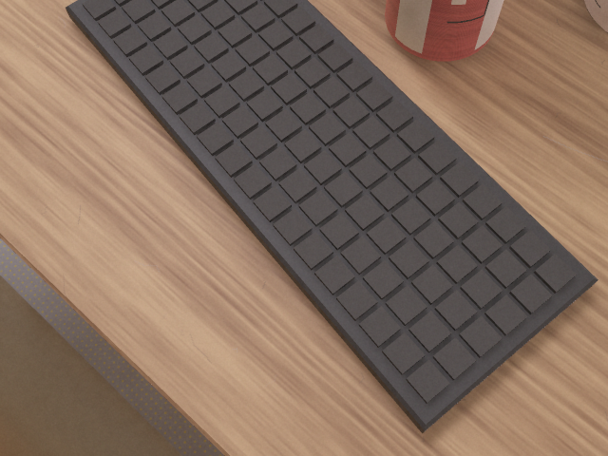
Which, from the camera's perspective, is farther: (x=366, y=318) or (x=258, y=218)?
(x=258, y=218)

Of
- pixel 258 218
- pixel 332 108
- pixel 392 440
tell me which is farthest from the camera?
pixel 332 108

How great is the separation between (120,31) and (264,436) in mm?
275

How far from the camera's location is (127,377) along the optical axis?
3.845 ft

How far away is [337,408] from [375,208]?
11.4cm

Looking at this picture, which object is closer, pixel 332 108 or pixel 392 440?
pixel 392 440

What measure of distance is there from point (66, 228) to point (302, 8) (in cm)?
21.0

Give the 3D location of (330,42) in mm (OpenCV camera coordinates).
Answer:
(17, -120, 469)

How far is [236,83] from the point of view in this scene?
45.7cm

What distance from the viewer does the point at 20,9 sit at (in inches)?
19.96

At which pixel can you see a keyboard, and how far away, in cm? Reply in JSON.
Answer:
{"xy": [345, 187], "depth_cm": 42.5}

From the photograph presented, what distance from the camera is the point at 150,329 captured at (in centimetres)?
41.1

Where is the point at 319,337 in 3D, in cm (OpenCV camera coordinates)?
(0.9, 6.1, 40.6)

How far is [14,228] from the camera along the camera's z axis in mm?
438

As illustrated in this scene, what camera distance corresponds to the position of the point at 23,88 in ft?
1.57

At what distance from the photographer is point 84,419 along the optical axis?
0.45 meters

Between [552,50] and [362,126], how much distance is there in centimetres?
14.6

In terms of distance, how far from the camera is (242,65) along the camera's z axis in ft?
1.52
